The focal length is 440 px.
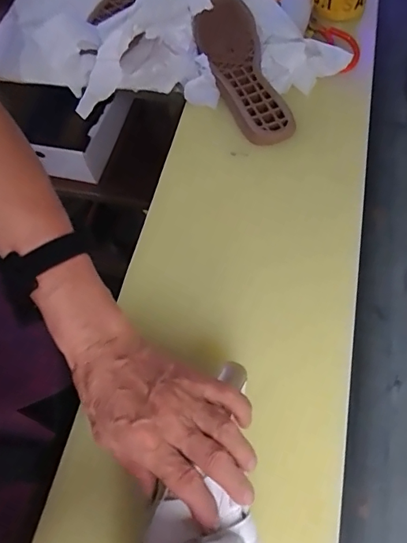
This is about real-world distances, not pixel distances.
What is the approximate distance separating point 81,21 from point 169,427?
602mm

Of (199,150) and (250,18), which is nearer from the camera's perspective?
(199,150)

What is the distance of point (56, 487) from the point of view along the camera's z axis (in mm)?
449

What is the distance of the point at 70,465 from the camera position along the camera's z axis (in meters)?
0.460

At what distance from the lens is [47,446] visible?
0.472 m

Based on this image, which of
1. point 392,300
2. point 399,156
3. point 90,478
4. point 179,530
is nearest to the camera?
point 179,530

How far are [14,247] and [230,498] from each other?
0.265 meters

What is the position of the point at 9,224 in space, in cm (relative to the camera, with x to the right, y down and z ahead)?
(-15.1, -3.7, 35.7)

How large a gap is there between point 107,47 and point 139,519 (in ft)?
1.887

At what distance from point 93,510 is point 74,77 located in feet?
1.797

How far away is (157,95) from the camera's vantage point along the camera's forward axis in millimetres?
651

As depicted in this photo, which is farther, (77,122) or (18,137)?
(77,122)

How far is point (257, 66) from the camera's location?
638mm

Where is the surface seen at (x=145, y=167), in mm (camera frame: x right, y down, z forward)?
(-119, -216, 917)

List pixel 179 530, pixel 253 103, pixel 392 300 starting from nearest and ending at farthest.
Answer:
pixel 179 530, pixel 392 300, pixel 253 103

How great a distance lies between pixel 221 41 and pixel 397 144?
324 mm

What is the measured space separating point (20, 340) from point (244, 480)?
263 millimetres

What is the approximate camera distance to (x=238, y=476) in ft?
1.174

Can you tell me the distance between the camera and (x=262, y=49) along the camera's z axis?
2.219 ft

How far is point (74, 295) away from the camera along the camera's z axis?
1.223ft

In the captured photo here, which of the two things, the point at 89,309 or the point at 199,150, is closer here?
the point at 89,309

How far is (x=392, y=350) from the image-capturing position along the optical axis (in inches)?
20.68

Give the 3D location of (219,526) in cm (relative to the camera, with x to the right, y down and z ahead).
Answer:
(1.3, 19.6, 35.3)
